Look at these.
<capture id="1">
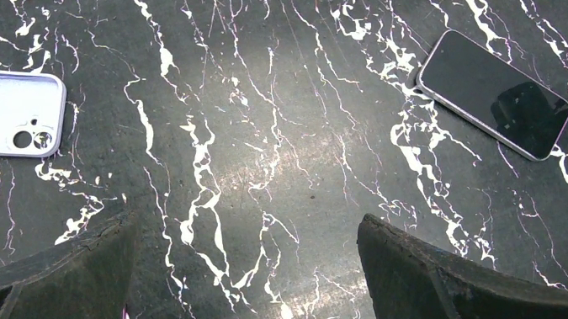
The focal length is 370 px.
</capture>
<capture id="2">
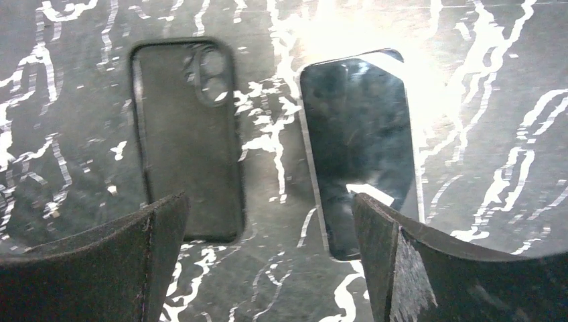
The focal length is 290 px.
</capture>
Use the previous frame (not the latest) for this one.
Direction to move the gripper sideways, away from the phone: left.
